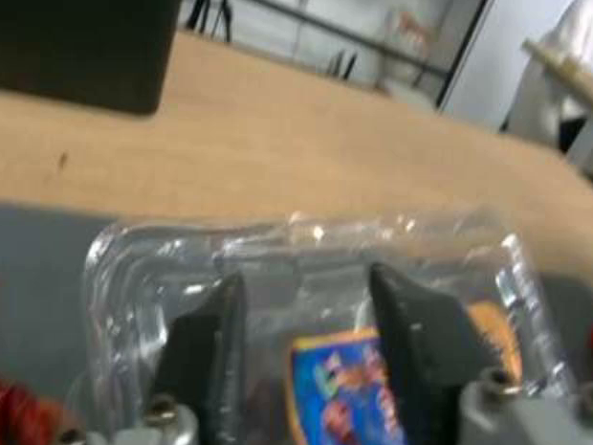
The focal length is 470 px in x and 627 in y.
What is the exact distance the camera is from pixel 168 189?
0.913 feet

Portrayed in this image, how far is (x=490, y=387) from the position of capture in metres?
0.08

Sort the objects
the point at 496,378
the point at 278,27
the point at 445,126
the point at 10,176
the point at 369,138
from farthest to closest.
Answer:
the point at 278,27 → the point at 445,126 → the point at 369,138 → the point at 10,176 → the point at 496,378

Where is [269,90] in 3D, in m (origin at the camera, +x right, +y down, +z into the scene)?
(-0.026, -0.091, 0.437)

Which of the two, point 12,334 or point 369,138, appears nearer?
point 12,334

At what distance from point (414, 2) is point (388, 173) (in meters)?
2.92

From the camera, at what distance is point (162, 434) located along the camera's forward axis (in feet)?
0.24

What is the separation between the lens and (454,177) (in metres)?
0.48

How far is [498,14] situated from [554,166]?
2573mm

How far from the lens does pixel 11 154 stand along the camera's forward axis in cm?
24.3

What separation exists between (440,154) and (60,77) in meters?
0.37

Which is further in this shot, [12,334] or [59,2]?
[59,2]

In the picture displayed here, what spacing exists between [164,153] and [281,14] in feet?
8.45

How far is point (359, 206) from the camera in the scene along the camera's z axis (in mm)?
357

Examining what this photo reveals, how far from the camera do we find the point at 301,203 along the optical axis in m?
0.33

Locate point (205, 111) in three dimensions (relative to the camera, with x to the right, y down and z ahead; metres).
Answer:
(-0.071, -0.064, 0.361)

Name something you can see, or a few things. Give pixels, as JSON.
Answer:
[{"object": "lid", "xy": [346, 322]}]

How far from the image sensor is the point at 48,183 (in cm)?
23.9
